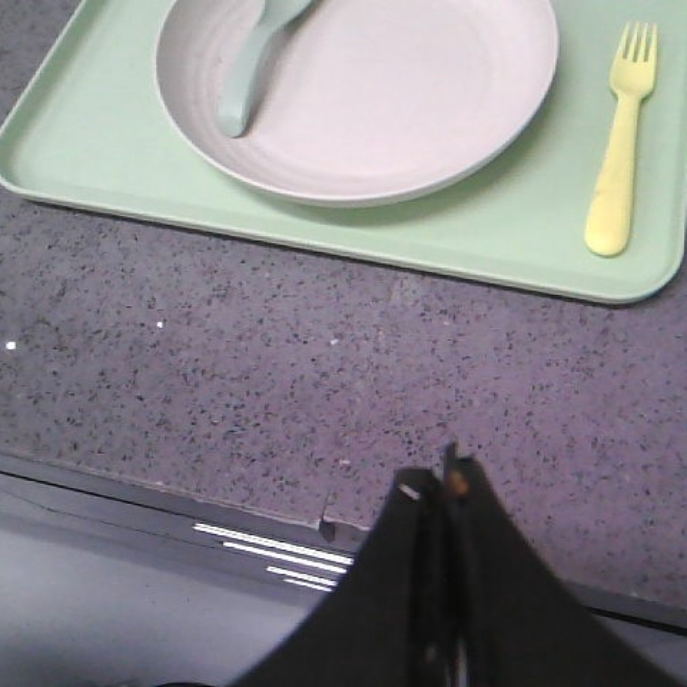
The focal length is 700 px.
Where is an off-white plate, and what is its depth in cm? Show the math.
Position in the image: (395, 96)
Edge pixels: (163, 103), (540, 103)
Apparent size = 540 - 163 = 377 px
Real size ~ 20.1 cm
Depth = focal length * real size / apparent size = 700 * 20.1 / 377 = 37.3 cm
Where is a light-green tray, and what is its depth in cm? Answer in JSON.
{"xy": [86, 139], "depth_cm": 40.6}
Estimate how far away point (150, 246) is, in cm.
37.5
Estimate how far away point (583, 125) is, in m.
0.399
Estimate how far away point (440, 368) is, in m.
0.337
